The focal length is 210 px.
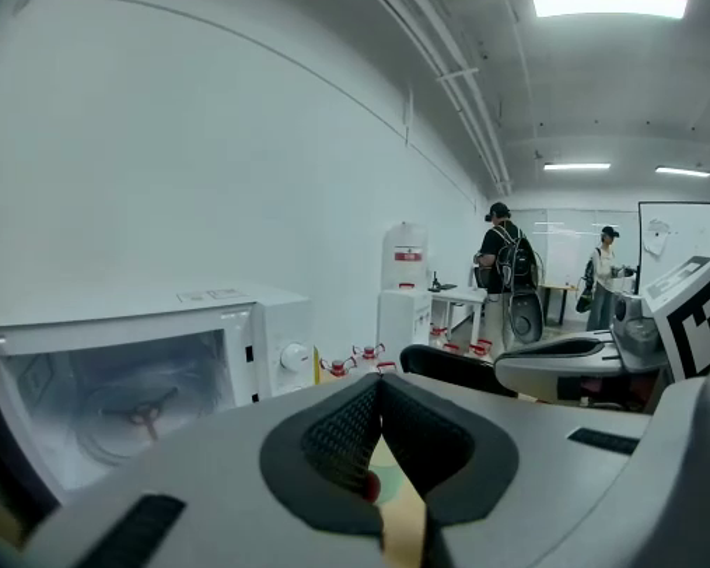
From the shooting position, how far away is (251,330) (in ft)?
0.894

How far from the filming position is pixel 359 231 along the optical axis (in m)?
1.300

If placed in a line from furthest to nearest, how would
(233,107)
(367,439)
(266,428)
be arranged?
(233,107) → (367,439) → (266,428)

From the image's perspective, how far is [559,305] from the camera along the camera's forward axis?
316.3cm

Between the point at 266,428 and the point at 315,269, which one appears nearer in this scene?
the point at 266,428

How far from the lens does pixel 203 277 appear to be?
28.30 inches

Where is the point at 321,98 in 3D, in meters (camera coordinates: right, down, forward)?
(-0.211, -1.029, 0.938)

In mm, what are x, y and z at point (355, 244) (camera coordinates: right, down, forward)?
(-2, -246, 1283)

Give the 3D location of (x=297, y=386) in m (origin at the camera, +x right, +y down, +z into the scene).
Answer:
(-0.088, 0.156, 0.303)

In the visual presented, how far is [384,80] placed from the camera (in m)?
1.278

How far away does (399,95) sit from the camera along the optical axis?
1.445m

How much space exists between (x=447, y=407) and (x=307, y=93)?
136.1cm

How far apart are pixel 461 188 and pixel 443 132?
90.5 cm

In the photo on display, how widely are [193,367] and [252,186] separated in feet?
2.328

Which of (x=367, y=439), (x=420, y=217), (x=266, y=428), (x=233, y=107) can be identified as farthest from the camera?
(x=420, y=217)

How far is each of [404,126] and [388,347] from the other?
185.2 centimetres

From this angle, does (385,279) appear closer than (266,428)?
No

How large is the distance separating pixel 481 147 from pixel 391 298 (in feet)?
8.768

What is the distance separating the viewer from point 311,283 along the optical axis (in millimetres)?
1085

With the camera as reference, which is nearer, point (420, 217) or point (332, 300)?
point (332, 300)

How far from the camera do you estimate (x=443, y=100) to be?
203.4cm

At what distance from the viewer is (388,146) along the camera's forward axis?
1.417 metres

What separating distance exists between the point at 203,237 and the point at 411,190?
63.10 inches
